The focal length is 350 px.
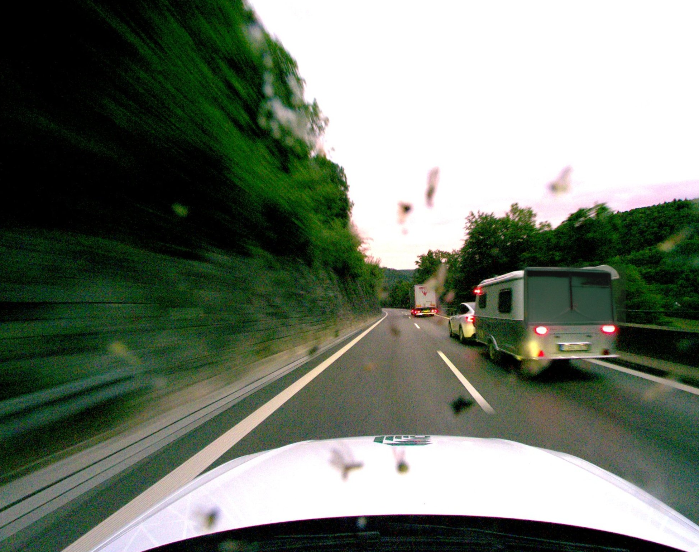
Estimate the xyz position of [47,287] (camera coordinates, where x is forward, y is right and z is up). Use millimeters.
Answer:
(5168, -3902, -175)

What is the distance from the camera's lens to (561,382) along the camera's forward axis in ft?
19.4

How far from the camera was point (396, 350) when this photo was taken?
461 inches

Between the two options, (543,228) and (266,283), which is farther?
(543,228)

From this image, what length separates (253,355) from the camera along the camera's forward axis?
8639 millimetres

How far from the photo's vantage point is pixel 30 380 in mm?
4754

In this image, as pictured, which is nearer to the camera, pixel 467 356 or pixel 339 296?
pixel 467 356

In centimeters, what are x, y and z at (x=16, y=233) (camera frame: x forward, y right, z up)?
(571, -464, 56)

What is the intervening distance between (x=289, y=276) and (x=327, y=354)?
3.86m

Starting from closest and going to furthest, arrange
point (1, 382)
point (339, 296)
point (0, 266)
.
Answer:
point (1, 382) < point (0, 266) < point (339, 296)

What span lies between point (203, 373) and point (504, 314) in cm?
608

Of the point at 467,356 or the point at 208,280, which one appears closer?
the point at 208,280

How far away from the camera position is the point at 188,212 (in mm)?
8196

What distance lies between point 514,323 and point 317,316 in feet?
35.3

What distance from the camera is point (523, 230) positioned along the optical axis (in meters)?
58.1

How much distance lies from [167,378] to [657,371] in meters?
8.88

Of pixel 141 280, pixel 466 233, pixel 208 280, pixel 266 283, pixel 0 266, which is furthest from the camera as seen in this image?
pixel 466 233

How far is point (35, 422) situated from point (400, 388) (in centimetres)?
468

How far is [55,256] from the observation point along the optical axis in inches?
211

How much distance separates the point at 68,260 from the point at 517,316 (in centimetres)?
718

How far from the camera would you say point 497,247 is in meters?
61.4

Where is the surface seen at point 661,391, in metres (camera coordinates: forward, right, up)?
(4.96, 5.15, -1.86)

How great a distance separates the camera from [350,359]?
10.2 metres
